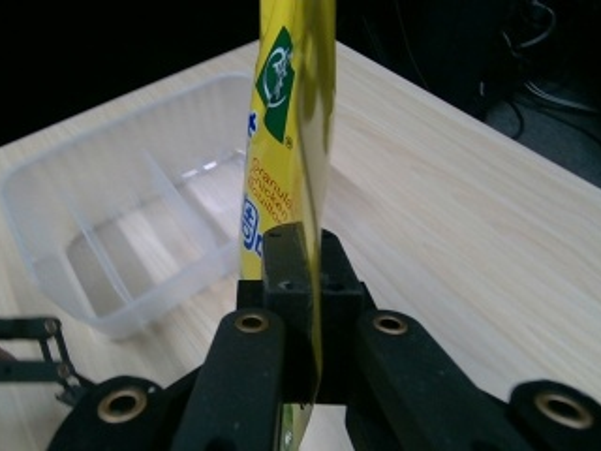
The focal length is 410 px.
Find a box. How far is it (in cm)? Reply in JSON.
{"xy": [121, 203], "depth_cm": 39.5}
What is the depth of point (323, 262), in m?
0.089
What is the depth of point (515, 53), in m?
1.357
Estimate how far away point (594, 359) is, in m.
0.288
